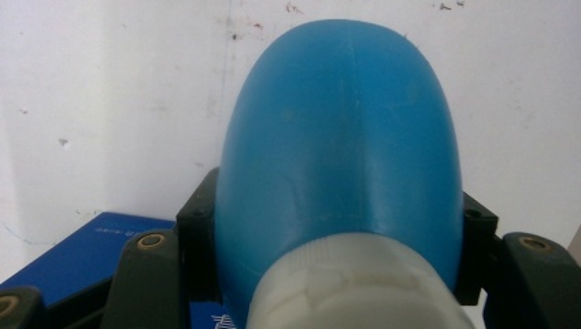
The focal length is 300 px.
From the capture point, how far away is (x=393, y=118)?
7.6 centimetres

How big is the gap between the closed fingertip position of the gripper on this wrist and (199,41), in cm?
14.1

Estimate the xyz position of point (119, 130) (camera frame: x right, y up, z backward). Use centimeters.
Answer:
(-12.4, 2.5, -21.4)

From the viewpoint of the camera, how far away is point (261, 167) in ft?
0.244

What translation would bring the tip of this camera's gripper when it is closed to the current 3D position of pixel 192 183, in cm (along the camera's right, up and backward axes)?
(-8.5, -0.7, -11.6)

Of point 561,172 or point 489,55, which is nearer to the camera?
point 489,55

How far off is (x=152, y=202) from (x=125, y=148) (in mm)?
46

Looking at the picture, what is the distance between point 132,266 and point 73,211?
0.716 ft

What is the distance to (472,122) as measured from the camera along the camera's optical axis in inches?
8.72

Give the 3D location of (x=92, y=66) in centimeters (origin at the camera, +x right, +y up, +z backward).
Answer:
(-13.4, 6.6, -19.9)

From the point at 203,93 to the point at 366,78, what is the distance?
155 mm

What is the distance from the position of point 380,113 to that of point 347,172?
1.8cm

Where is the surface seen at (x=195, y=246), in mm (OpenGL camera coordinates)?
(-26, -22, -81)

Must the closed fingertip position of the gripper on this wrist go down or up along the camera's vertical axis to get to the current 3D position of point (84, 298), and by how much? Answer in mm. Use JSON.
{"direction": "down", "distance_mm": 23}

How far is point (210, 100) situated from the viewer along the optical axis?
0.210m

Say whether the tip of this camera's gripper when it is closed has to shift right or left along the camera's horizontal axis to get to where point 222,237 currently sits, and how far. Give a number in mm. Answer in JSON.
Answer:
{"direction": "left", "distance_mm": 27}

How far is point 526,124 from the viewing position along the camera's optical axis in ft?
0.735

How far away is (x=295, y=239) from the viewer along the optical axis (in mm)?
68

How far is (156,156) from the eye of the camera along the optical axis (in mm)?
222

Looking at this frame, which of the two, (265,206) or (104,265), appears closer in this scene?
(265,206)

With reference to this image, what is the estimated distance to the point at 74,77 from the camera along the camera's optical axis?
0.201m

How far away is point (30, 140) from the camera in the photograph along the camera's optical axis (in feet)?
0.703

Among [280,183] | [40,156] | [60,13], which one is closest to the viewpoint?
[280,183]

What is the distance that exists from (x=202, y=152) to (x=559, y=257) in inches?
7.96

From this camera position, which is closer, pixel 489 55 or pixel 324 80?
pixel 324 80

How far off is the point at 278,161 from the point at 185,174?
0.566 feet

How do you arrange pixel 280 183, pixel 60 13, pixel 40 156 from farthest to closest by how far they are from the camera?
pixel 40 156 → pixel 60 13 → pixel 280 183
